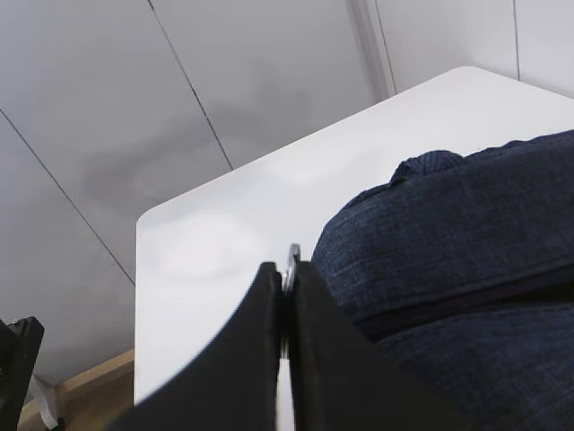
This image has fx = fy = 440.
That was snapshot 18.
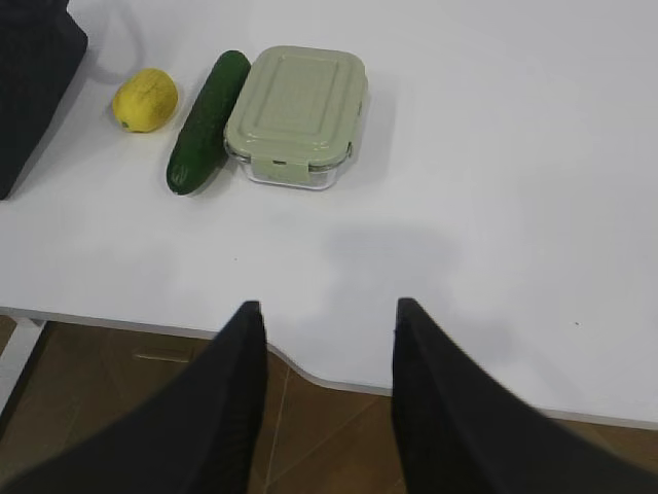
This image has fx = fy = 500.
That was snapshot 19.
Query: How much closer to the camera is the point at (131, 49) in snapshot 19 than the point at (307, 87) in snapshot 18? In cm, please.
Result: 53.9
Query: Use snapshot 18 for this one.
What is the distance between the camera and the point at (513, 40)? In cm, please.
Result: 62.0
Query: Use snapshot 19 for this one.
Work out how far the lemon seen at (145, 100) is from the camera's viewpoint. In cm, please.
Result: 46.2
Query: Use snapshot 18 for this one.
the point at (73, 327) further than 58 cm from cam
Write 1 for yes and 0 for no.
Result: 1
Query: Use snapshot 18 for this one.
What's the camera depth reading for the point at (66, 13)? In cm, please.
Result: 90.0
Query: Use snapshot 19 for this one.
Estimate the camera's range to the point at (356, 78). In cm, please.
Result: 44.0
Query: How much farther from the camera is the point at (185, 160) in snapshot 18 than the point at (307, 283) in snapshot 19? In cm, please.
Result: 74.3
